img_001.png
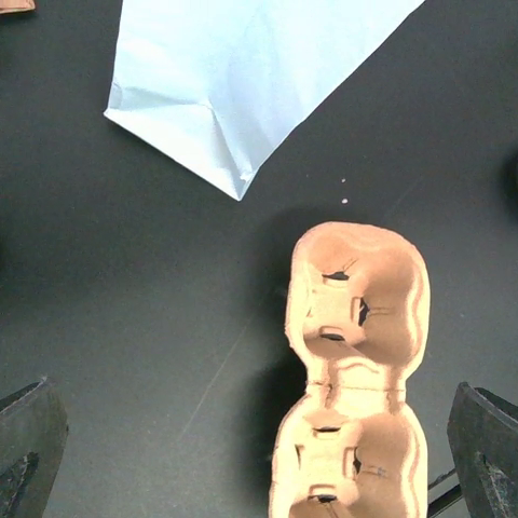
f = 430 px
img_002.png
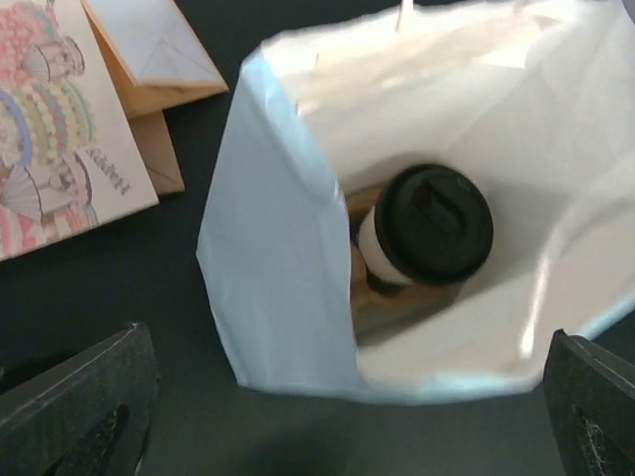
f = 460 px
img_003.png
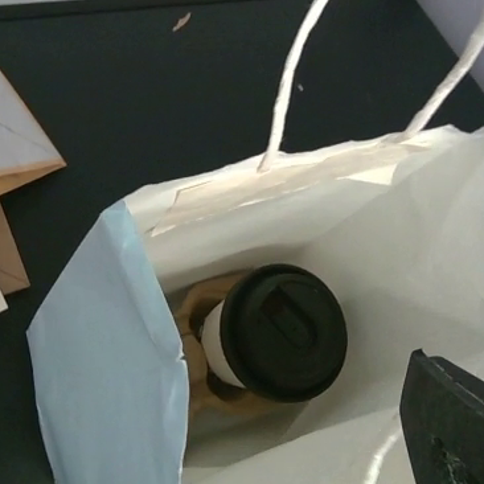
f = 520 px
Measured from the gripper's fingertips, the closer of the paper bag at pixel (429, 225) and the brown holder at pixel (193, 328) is the paper bag.
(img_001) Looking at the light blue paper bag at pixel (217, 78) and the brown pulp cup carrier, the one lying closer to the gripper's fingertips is the light blue paper bag.
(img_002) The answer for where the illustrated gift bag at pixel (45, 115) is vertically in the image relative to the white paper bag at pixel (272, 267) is up.
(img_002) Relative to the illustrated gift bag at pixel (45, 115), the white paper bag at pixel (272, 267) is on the right in the image.
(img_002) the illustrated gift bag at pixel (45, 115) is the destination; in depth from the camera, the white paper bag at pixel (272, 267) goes farther
